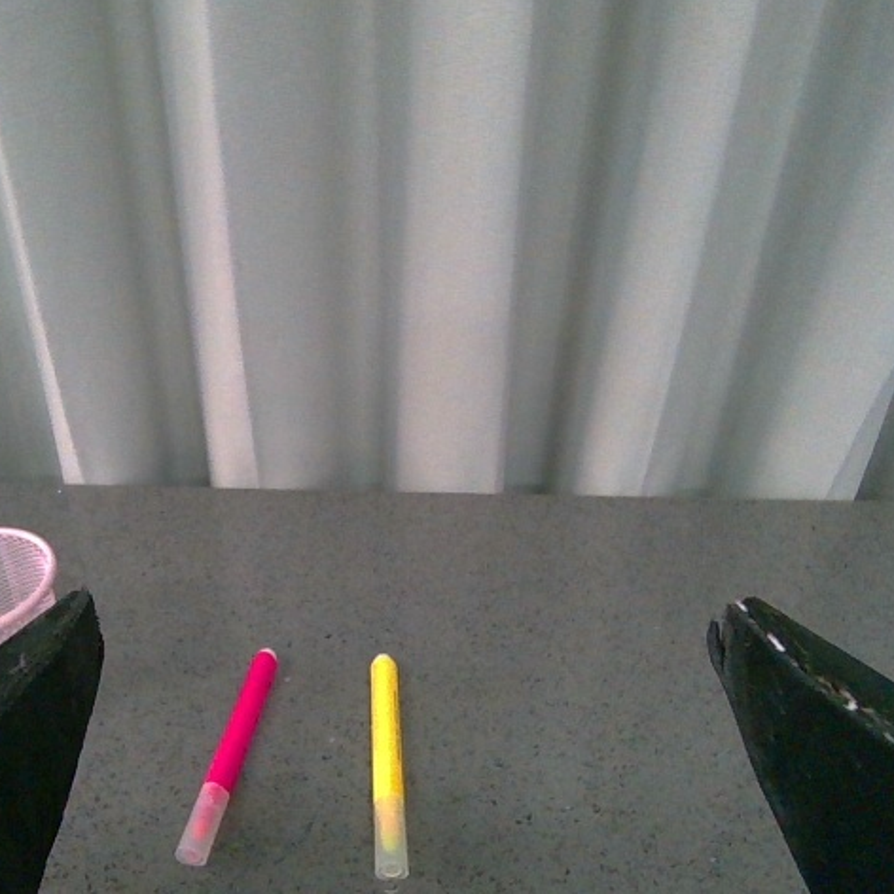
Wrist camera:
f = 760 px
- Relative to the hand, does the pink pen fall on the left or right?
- Going by the photo, left.
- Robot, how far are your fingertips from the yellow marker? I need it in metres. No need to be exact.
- Distance is 0.37 m.
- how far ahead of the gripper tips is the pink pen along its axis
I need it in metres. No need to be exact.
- 0.14 m forward.
